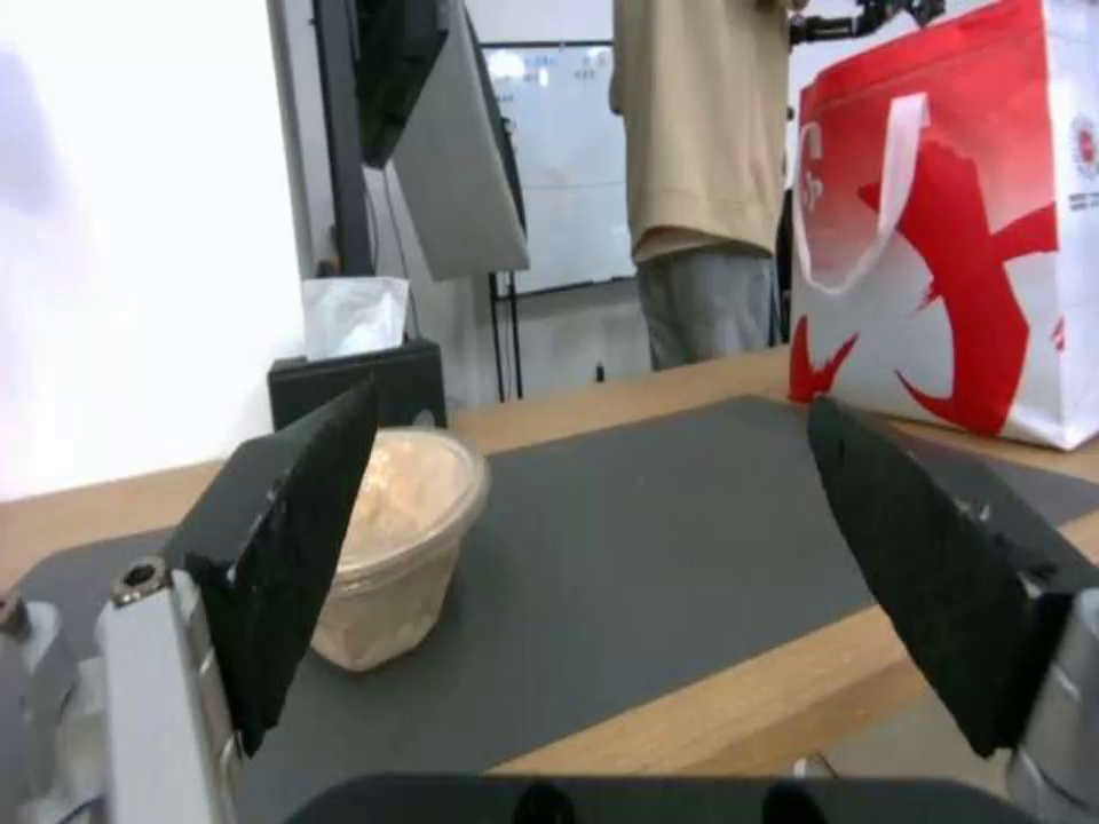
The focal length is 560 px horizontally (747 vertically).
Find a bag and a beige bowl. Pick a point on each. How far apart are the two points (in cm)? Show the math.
Bag: at (948, 181), depth ≈ 48.6 cm
Beige bowl: at (425, 484), depth ≈ 41.1 cm
Offset in the image plane ≈ 48.3 cm
Depth offset = 48.6 - 41.1 = 7.5 cm
Straight-line distance = sqrt(offset in the image plane^2 + depth offset^2) = sqrt(48.3^2 + 7.5^2) = 48.9 cm
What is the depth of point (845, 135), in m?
0.54
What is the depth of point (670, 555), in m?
0.40
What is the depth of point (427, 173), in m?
2.01
